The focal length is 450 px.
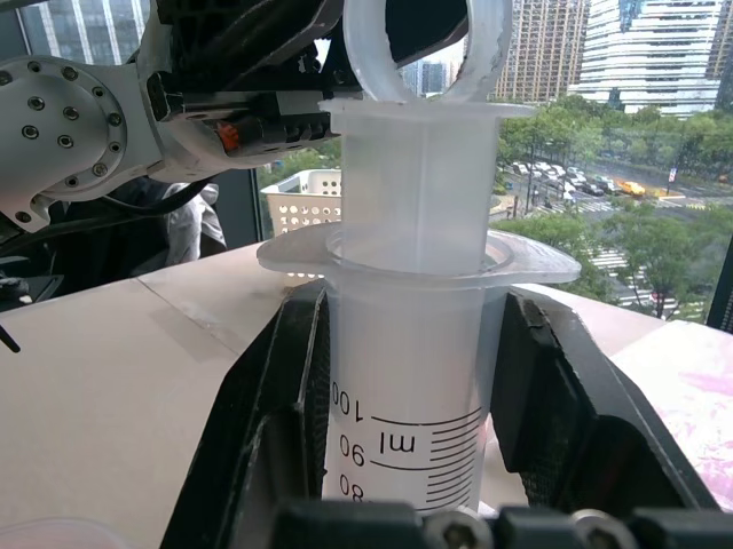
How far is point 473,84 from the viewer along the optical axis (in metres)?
0.079

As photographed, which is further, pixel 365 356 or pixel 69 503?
pixel 69 503

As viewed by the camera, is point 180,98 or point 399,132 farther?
point 180,98

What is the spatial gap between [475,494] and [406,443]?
0.090 feet

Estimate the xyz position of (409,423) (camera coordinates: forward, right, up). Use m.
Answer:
(0.088, 0.010, -0.029)

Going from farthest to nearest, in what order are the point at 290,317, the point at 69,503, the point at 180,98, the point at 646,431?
1. the point at 69,503
2. the point at 180,98
3. the point at 290,317
4. the point at 646,431

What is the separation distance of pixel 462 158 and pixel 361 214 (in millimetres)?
20

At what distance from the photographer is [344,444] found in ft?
0.310

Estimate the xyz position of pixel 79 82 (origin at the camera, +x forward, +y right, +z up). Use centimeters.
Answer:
(18.7, -11.6, 7.9)

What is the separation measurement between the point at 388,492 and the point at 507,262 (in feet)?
0.171

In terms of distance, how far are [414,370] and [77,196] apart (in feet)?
0.594

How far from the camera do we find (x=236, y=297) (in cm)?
55.7

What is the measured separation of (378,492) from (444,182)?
0.063 m

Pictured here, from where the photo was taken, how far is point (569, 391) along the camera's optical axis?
6.4 cm

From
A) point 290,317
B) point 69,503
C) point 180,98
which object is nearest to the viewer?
point 290,317

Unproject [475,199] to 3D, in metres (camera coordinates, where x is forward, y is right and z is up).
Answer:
(0.078, 0.020, 0.013)

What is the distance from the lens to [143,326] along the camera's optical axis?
1.682 ft

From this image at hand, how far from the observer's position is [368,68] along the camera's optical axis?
0.075 m

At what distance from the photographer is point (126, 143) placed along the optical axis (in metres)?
0.197

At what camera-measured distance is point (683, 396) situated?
0.945 ft

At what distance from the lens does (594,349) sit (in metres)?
0.070

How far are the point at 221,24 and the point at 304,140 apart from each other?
3.9 cm

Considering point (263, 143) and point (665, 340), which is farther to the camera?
point (665, 340)
